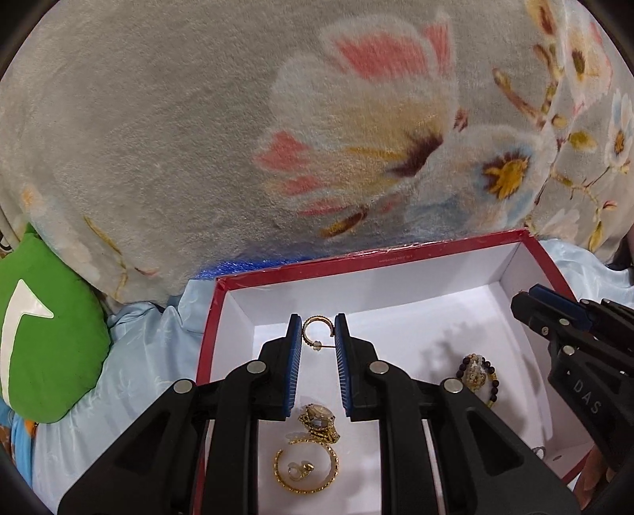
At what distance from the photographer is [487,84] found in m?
0.130

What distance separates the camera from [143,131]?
14.6 cm

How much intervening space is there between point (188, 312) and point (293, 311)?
0.136 m

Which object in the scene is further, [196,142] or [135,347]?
[135,347]

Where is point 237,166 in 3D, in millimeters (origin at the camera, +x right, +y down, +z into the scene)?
(-68, -77, 190)

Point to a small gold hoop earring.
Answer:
(316, 328)

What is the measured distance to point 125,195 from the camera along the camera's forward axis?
18.6 centimetres

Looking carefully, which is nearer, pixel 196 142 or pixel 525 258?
pixel 196 142

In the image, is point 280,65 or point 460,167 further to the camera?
point 460,167

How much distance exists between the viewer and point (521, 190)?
0.700ft

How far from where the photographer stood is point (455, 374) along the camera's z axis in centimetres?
19.5

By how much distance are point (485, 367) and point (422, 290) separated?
0.368 ft

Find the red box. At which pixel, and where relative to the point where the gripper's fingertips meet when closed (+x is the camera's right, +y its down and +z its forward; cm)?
[254, 275], offset (-5.5, -1.9, 8.1)

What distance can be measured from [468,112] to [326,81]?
0.418 feet

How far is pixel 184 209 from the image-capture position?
217 millimetres

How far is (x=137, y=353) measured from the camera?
0.250 meters

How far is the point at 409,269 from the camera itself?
217 mm

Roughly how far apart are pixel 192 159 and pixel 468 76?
24.4 cm

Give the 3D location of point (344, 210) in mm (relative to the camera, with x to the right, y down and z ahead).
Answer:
(28, -46, 237)
